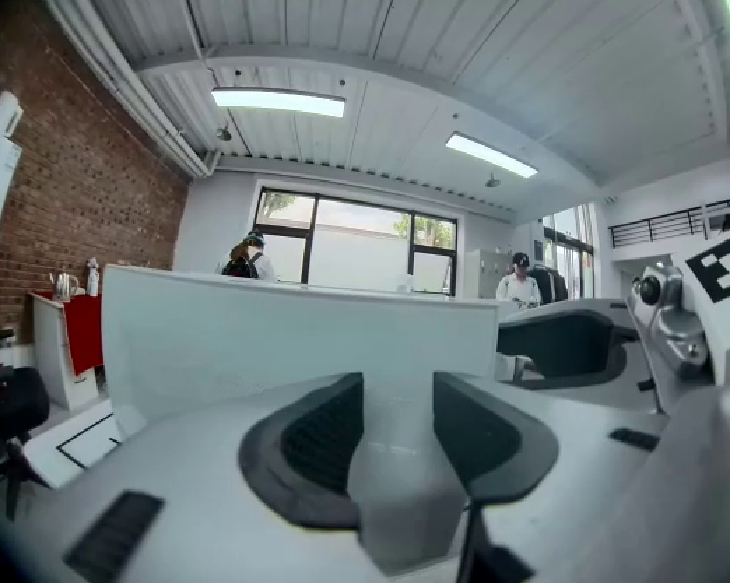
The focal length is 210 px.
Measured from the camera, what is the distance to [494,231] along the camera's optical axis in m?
3.520

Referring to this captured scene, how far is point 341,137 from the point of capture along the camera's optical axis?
221.2 centimetres

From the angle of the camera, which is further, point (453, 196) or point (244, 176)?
point (453, 196)

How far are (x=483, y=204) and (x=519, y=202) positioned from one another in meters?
0.719

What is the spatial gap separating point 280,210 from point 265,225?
0.336 metres

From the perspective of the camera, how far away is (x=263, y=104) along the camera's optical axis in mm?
1317

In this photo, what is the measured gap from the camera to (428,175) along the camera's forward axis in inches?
111.33

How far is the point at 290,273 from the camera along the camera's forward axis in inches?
123.77

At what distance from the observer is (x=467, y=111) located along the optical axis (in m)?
1.310

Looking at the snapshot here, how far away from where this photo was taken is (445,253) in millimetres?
3614

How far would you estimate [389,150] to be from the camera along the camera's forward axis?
236.3 centimetres

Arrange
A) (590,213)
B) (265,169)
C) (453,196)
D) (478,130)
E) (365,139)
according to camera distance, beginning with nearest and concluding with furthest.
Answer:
(478,130)
(365,139)
(265,169)
(453,196)
(590,213)

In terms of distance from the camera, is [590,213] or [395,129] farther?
[590,213]

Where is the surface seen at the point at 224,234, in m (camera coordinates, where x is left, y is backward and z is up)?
(2.019, -2.721, 0.768)

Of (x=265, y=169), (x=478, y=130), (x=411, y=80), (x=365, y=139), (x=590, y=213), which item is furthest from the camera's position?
(x=590, y=213)

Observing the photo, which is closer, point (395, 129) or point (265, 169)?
point (395, 129)

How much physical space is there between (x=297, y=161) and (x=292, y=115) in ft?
3.132

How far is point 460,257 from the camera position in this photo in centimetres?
350.5

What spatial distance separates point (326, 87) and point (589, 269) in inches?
291.34

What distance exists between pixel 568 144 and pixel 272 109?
3.415 metres

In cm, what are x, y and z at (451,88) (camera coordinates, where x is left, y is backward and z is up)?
(-66.8, -121.1, 170.4)

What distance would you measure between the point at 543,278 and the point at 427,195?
2877mm

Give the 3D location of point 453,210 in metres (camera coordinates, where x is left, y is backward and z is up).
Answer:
(-1.585, -3.407, 1.465)
